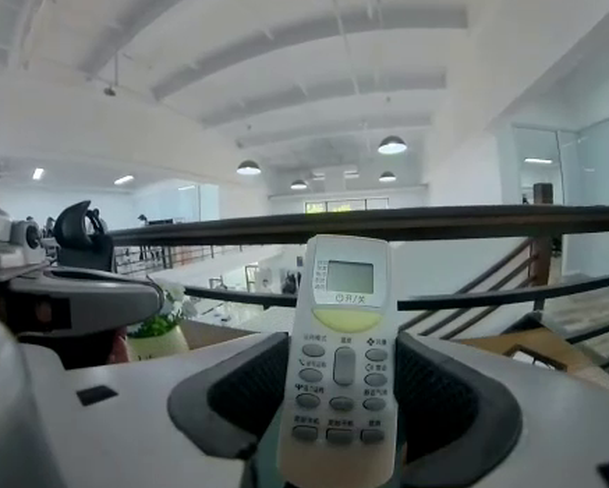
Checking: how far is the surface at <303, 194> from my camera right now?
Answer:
6.36 m, roughly.
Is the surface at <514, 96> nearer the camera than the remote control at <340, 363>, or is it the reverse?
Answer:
The remote control at <340, 363>.
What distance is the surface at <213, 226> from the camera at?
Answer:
The depth is 0.61 m.
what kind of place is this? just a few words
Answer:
upper floor of a bright indoor space
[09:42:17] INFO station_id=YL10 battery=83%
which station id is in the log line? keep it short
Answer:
station id YL10
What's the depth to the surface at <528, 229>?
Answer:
It's roughly 0.33 m from the lens.
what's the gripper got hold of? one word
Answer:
remote
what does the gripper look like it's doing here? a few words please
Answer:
holding up a remote control
